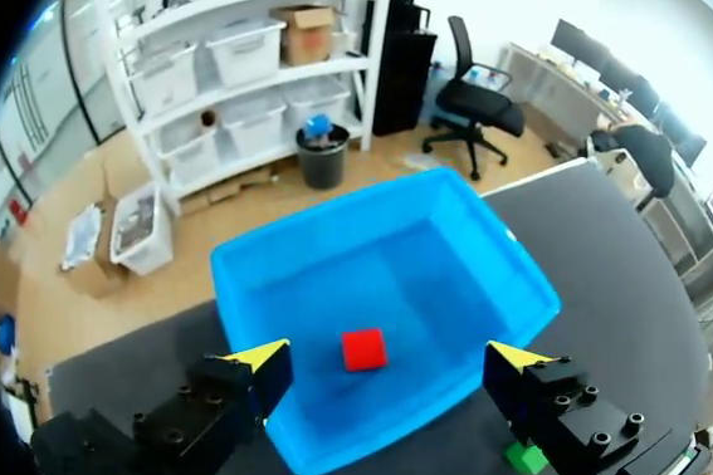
Is the red cube located at (365,347) over 60 millimeters across?
No
Compared with the blue box located at (277,248), is the red cube located at (365,347) down or up in the picture?
Down
